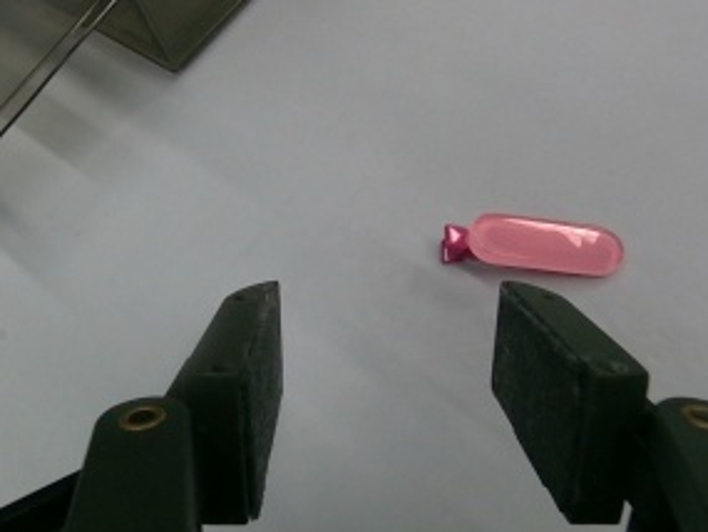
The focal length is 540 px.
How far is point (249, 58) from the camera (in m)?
0.203
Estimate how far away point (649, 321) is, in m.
0.150
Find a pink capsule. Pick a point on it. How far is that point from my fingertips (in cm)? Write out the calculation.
Where the fingertips would meet: at (389, 326), depth ≈ 11.2 cm
Pink capsule: at (527, 242), depth ≈ 15.7 cm
Ahead = object depth - fingertip depth = 15.7 - 11.2 = 4.5 cm
Right of the fingertips ≈ 4.4 cm
Down from the fingertips ≈ -2.2 cm
Distance = √(ahead² + right² + down²) = √(4.5² + 4.4² + (-2.2)²) = 6.7 cm
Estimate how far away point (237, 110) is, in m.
0.195
